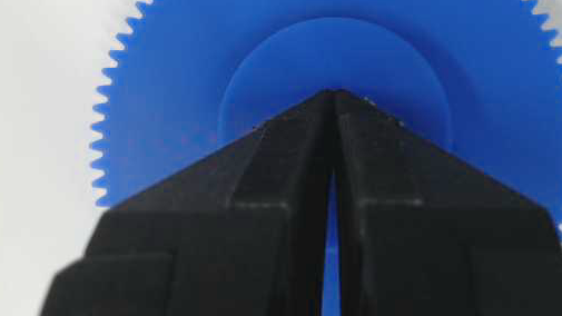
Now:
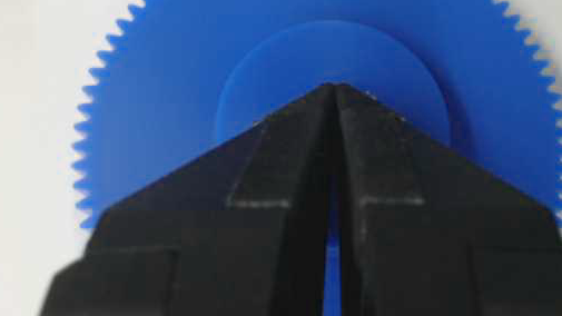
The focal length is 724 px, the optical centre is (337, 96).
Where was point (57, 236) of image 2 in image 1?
out of view
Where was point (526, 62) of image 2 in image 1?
moved
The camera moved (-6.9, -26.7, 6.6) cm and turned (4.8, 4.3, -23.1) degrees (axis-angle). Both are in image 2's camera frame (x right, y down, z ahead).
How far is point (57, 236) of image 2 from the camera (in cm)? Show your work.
Same point in image 1: out of view, so can't triangulate
Depth by eye ≈ 17.9 cm
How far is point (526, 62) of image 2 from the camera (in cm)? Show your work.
Same point in image 1: it moved, so can't triangulate
Depth by eye ≈ 17.5 cm
